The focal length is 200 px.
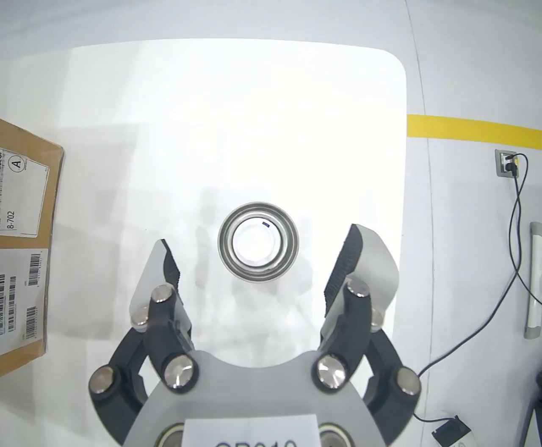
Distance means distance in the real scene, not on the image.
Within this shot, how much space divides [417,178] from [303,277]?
2.717 ft

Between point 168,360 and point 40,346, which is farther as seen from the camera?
point 40,346

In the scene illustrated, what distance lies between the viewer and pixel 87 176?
212mm

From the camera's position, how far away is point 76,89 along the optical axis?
21.1 centimetres

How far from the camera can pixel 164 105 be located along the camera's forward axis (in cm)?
21.0

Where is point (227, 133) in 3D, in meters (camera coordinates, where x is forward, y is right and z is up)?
(0.209, -0.040, 0.098)

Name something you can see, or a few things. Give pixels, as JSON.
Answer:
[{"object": "small round silver can", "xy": [258, 247]}]

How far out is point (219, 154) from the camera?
20.9 centimetres

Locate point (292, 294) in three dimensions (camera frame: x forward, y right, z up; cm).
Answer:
(20.5, 2.6, -6.6)

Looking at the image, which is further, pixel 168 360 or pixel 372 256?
pixel 372 256

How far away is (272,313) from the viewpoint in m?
0.205

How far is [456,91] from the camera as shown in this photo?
2.667ft

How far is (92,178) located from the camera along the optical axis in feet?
0.697

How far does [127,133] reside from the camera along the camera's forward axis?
0.211 meters

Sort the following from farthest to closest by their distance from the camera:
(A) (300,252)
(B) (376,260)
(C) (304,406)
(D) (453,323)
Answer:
(D) (453,323), (A) (300,252), (B) (376,260), (C) (304,406)

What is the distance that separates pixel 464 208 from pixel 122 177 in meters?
1.072

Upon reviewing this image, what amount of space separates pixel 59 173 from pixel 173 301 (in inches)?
9.94

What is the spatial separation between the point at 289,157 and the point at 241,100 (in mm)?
79
